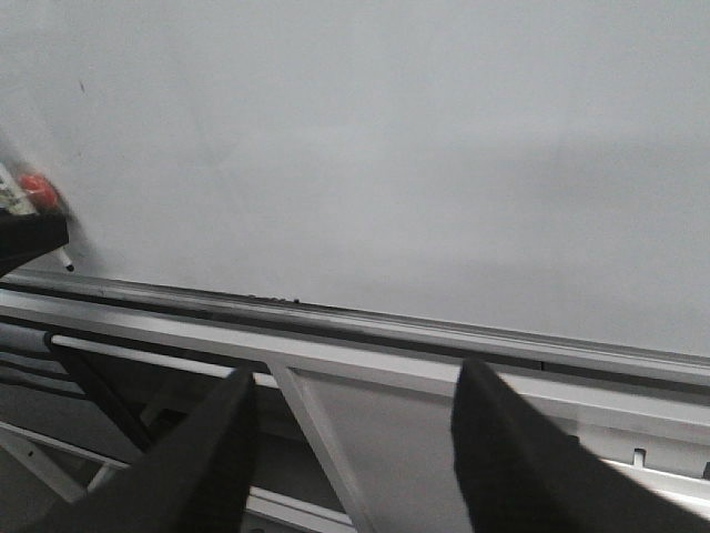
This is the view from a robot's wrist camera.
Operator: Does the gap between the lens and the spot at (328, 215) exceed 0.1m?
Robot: Yes
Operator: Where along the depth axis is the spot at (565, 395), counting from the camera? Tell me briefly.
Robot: It's roughly 0.330m from the lens.
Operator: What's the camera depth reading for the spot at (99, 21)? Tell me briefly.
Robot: The depth is 0.266m.
